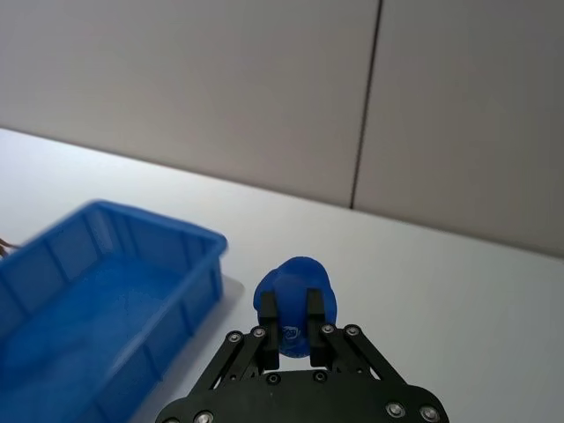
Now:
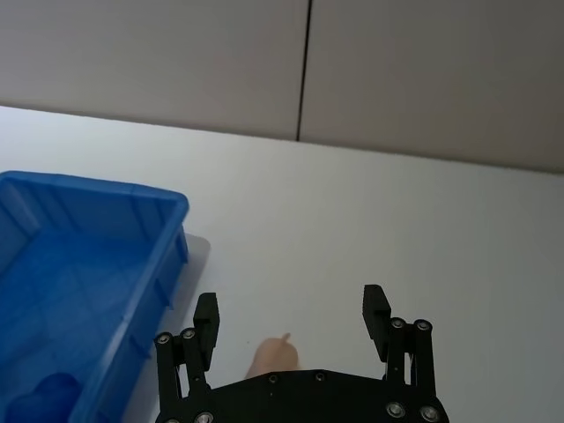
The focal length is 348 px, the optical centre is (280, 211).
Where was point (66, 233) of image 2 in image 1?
[129, 258]
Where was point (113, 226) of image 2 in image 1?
[165, 258]
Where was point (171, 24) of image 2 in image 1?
[250, 99]
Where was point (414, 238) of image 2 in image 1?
[453, 319]
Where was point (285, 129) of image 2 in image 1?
[339, 196]
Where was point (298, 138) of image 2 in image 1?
[351, 206]
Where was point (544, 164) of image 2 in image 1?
out of view
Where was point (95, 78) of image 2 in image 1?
[186, 139]
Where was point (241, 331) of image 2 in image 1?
hidden
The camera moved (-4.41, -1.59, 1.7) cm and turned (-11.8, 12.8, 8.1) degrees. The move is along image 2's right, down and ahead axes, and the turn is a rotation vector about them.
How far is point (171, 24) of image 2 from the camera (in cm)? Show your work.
Same point in image 1: (250, 99)
Lens distortion: small
Corrected for the turn = (250, 99) rotated by (11.8, -12.8, -8.1) degrees = (138, 16)
Disparity in x = 138 - 171 = -33 px
Pixels from centre = 138 - 280 = -142 px
Depth = (focal length * move right - pixels from centre * move ahead) / disparity = (348 * (-4.41) - (-142) * 1.7) / (-33) = (-1534.68 - (-241.4)) / (-33) = -1293.28 / (-33) = 39.2 cm
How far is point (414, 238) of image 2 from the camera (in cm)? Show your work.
Same point in image 1: (453, 319)
Lens distortion: small
Corrected for the turn = (453, 319) rotated by (11.8, -12.8, -8.1) degrees = (367, 222)
Disparity in x = 367 - 414 = -47 px
Pixels from centre = 367 - 280 = 87 px
Depth = (focal length * move right - pixels from centre * move ahead) / disparity = (348 * (-4.41) - 87 * 1.7) / (-47) = (-1534.68 - 147.9) / (-47) = -1682.58 / (-47) = 35.8 cm
